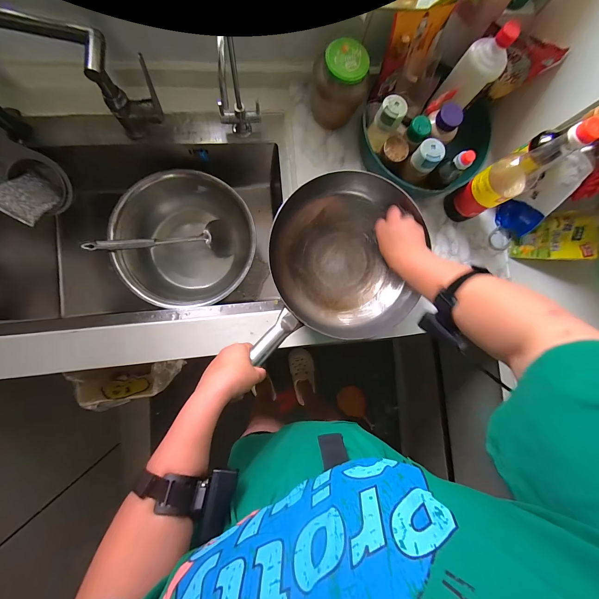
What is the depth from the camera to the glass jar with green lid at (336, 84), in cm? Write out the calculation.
Opposite edges: (344, 37), (335, 130)
Physical size across the view ≈ 19.1 cm
Apparent size = √((344 - 335)² + (130 - 37)²) = 93 px
Focal length ≈ 280 px
Depth = focal length · physical size / apparent size = 280 · 19.1 / 93 = 57.5 cm
